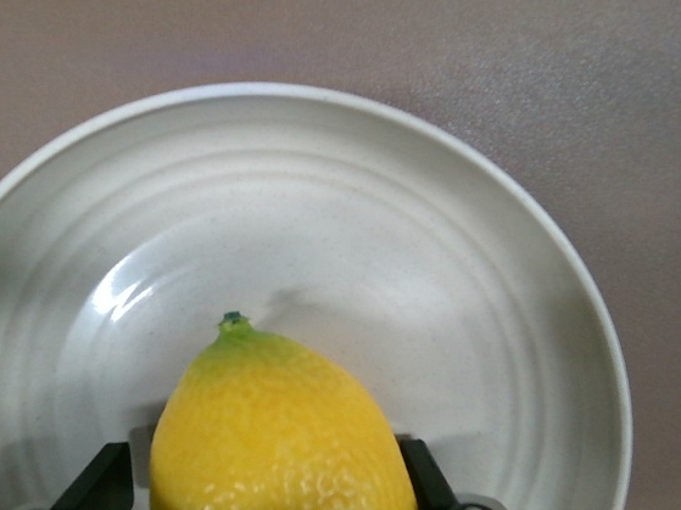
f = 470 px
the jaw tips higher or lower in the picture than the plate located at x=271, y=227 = lower
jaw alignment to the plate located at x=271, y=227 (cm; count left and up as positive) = [0, 8]
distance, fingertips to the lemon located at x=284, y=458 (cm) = 7
